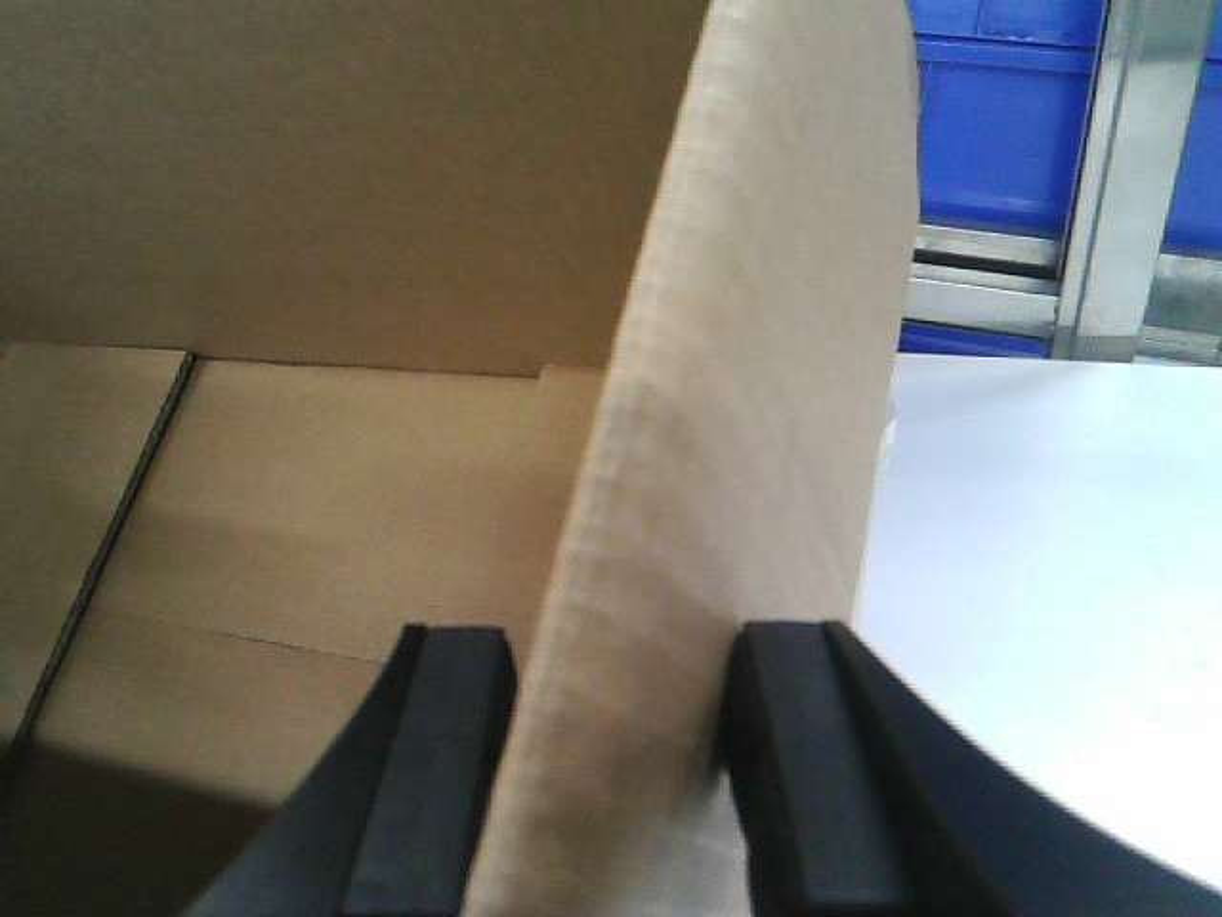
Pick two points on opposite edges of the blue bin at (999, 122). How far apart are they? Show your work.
Physical size ≈ 14.7 cm
Edge pixels: (990, 226), (1006, 45)
Apparent size = √((1006 − 990)² + (226 − 45)²) = 182 px
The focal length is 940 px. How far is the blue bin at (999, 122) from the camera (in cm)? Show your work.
Depth = focal length × physical size ÷ apparent size = 940 × 14.7 ÷ 182 = 75.9 cm
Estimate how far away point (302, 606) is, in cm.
36.6
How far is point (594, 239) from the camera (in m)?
0.288
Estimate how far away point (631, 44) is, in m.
0.204
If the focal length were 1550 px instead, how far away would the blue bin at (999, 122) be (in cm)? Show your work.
Depth = focal length × physical size ÷ apparent size = 1550 × 14.7 ÷ 182 = 125.2 cm
